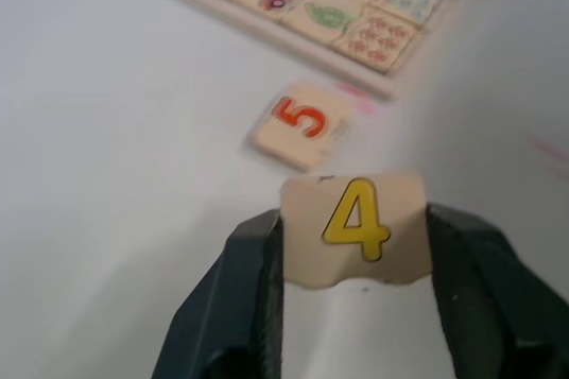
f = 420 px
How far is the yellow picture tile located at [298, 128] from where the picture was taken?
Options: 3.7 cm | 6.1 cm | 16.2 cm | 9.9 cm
16.2 cm

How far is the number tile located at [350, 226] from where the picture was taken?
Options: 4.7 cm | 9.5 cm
9.5 cm

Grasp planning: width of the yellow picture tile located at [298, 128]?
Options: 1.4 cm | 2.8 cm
2.8 cm

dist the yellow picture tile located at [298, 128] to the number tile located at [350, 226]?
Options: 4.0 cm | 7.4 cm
7.4 cm

